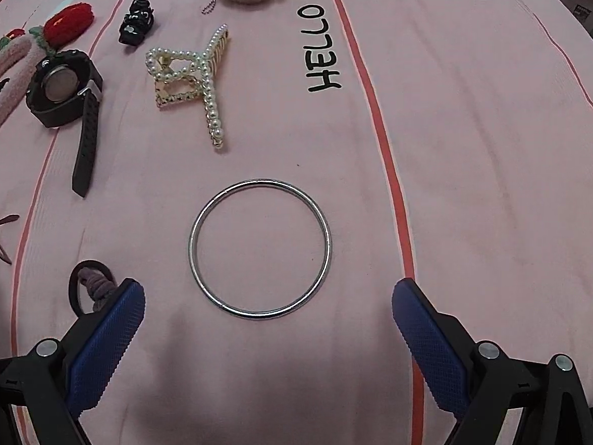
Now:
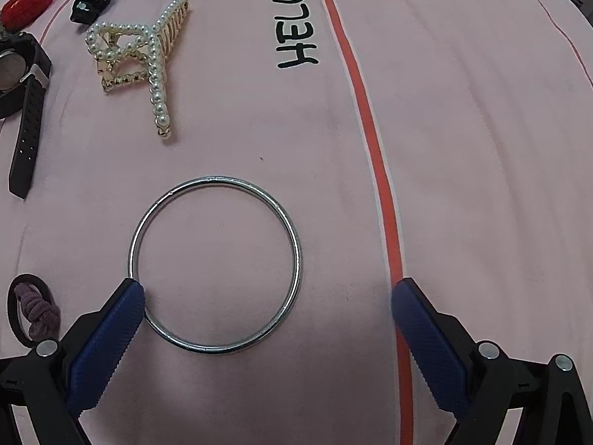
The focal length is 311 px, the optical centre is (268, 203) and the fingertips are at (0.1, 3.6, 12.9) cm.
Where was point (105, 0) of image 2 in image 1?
[148, 24]
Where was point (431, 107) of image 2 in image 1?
[435, 123]
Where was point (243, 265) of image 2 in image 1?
[285, 248]
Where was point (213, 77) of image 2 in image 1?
[255, 98]
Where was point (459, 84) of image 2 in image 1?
[459, 103]
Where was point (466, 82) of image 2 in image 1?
[467, 102]
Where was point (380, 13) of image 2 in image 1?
[392, 41]
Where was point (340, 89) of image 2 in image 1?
[361, 109]
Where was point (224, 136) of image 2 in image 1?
[267, 146]
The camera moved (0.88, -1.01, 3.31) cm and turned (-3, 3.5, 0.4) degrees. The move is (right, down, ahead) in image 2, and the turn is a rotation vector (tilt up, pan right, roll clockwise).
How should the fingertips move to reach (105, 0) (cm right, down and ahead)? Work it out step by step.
Same point in image 1: (148, 24)
Lens distortion: too large to triangulate
Estimated depth ≈ 19.1 cm
Right of the camera ≈ -13.6 cm
Down from the camera ≈ -16.9 cm
From the fingertips = (right, down, depth) - fingertips = (-13.6, -16.9, 19.1) - (0.1, 3.6, 12.9) = (-13.7, -20.5, 6.2) cm
Between the fingers? no
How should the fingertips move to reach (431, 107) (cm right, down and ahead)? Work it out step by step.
Same point in image 1: (435, 123)
Lens distortion: too large to triangulate
Estimated depth ≈ 14.0 cm
Right of the camera ≈ 8.5 cm
Down from the camera ≈ -5.0 cm
From the fingertips = (right, down, depth) - fingertips = (8.5, -5.0, 14.0) - (0.1, 3.6, 12.9) = (8.4, -8.6, 1.1) cm
Between the fingers? no
